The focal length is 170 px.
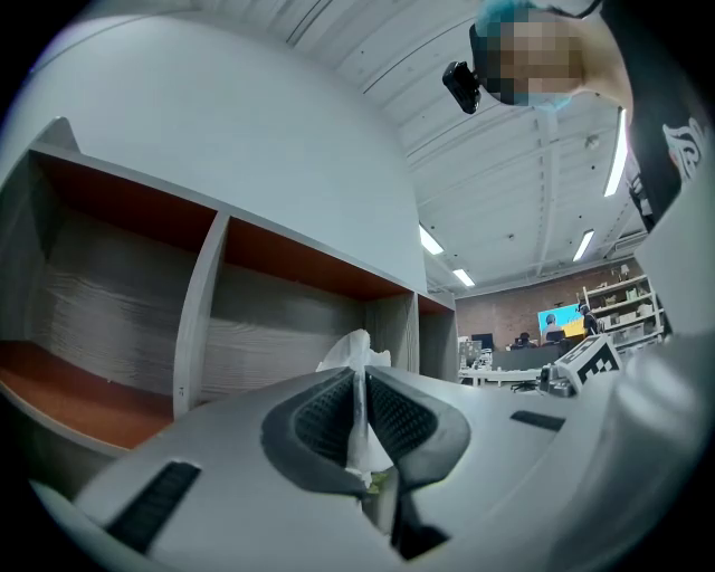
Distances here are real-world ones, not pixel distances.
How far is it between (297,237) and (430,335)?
19.37 inches

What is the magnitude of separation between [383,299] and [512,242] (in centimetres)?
368.1

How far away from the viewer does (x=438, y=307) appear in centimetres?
42.7

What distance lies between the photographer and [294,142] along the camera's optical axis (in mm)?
333

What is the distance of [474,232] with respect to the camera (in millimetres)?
2453

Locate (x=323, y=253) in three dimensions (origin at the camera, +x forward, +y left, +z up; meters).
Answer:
(0.183, 0.038, 0.037)

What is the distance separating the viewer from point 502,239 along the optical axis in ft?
8.131

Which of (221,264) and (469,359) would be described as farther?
(469,359)

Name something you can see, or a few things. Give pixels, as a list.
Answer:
- pack [354, 349]

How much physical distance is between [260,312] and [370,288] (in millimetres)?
185

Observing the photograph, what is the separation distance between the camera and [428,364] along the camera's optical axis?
478 millimetres

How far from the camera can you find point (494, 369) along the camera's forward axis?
1661mm

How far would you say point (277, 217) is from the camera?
0.281 m

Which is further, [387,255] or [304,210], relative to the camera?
[387,255]

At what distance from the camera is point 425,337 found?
1.678ft

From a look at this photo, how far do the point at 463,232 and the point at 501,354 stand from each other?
76.88 inches

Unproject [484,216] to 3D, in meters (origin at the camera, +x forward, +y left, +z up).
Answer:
(2.048, -1.866, 1.037)

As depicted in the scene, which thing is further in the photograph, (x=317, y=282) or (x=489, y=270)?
(x=489, y=270)
